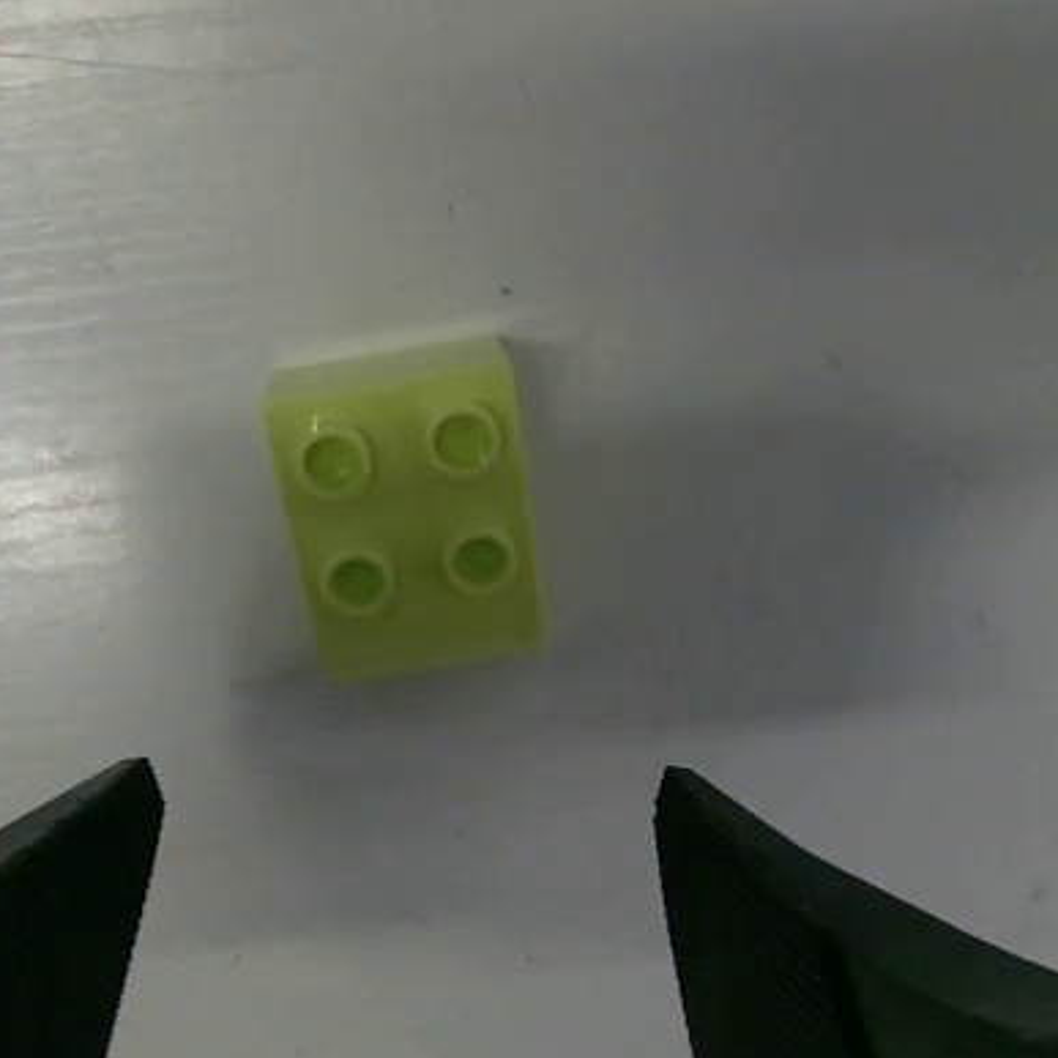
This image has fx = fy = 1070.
gripper aperture needed for the lime green lego?
Answer: Maybe 1.2 inches.
How long is the lime green lego from one end to the other?
Answer: 1.8 inches or so.
Checking: how far is the lime green lego from my camera right now?
Answer: Somewhere near 5.3 inches.
